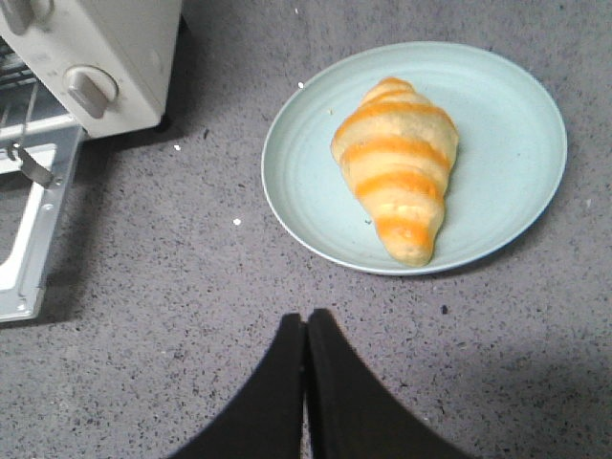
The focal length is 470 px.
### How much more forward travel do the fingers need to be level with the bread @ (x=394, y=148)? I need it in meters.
0.189 m

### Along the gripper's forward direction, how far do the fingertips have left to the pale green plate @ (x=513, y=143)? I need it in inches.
8.6 in

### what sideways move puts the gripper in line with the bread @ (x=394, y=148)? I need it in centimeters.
5.5 cm right

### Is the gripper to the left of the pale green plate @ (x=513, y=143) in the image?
Yep

